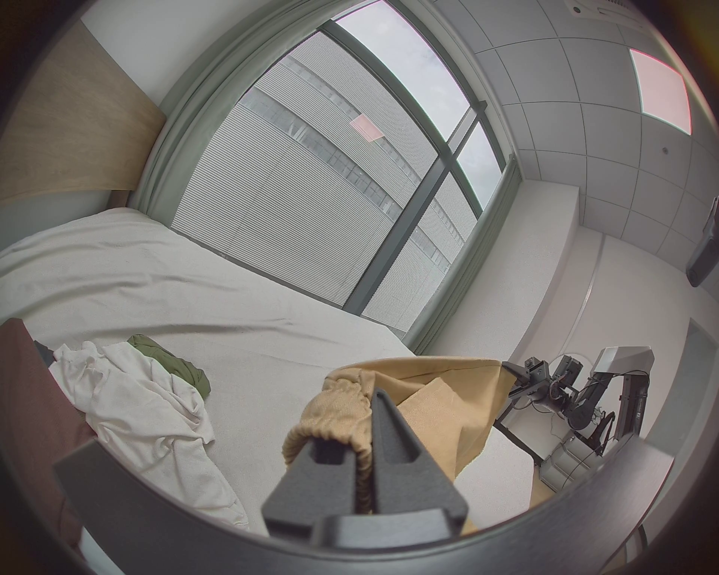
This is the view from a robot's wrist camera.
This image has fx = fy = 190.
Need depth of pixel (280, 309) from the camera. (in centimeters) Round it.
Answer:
Somewhere near 78 cm.
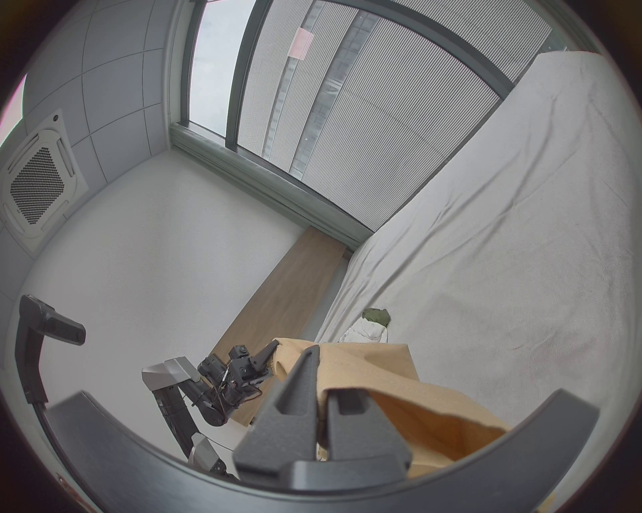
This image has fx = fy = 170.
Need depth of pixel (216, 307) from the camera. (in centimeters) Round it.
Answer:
Somewhere near 99 cm.
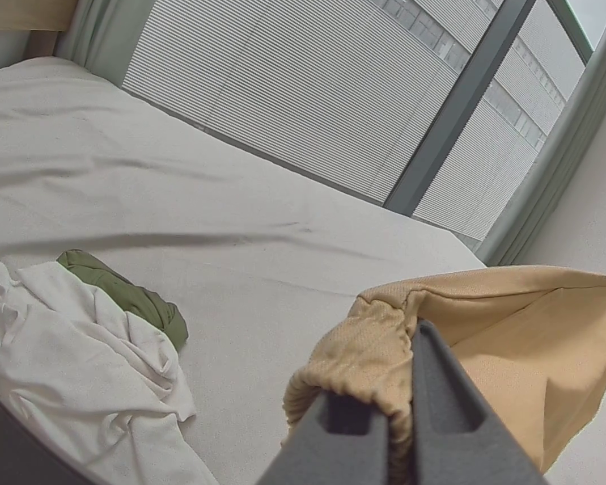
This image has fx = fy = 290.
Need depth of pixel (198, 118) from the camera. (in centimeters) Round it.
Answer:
Somewhere near 108 cm.
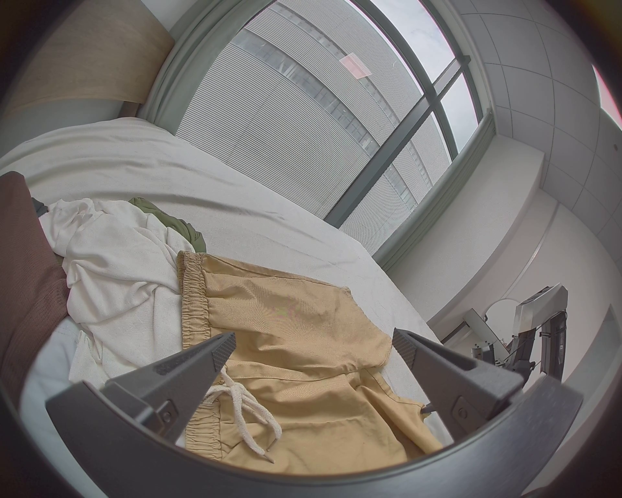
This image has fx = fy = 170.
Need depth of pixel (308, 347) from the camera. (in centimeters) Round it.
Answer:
Somewhere near 22 cm.
